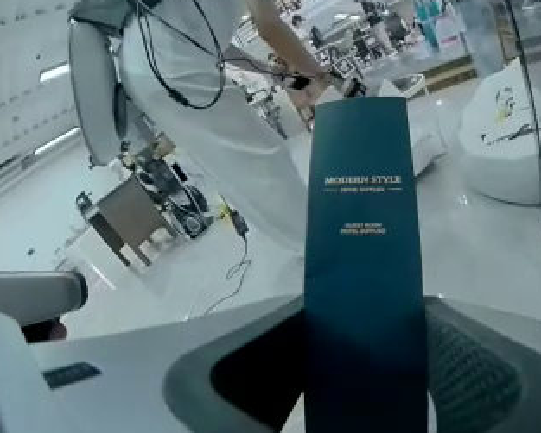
Prompt: Which would the camera see as farther away: the box at <365, 294> or the surface at <534, 52>?
Response: surface at <534, 52>

Prompt: Which would the camera see as farther away: the surface at <248, 290> or the surface at <381, 171>?
Response: surface at <248, 290>

Prompt: Which would the camera see as farther away: the surface at <372, 325> or the surface at <514, 49>?
Response: surface at <514, 49>

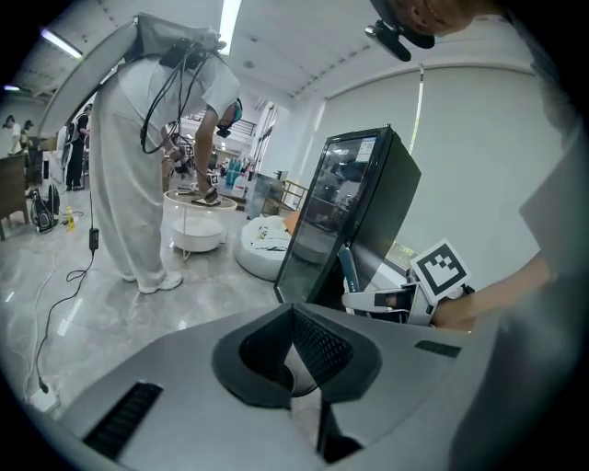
Prompt: Which would the camera see as farther away: the surface at <263, 196> or the surface at <396, 187>?
Response: surface at <263, 196>

Prompt: Which would the camera see as farther away: the surface at <272, 187> or the surface at <405, 193>?
Response: surface at <272, 187>

Prompt: Which would the camera see as farther away: the surface at <302, 125> or the surface at <334, 236>?
Response: surface at <302, 125>

